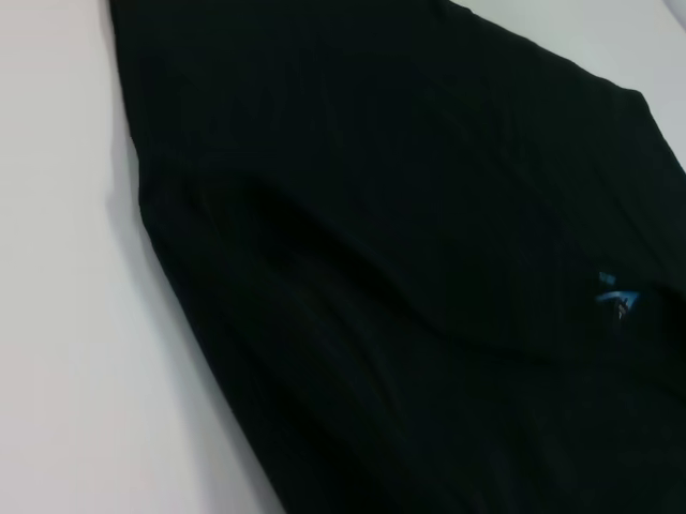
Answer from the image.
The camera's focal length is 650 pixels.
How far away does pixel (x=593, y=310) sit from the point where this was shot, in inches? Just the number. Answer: 14.6
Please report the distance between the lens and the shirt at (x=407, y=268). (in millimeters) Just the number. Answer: 293
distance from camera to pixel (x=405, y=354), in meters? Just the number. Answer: 0.263
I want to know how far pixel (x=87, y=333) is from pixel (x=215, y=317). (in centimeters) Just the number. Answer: 4.2
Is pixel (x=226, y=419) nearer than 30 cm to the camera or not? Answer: Yes
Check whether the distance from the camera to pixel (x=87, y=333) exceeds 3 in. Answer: Yes
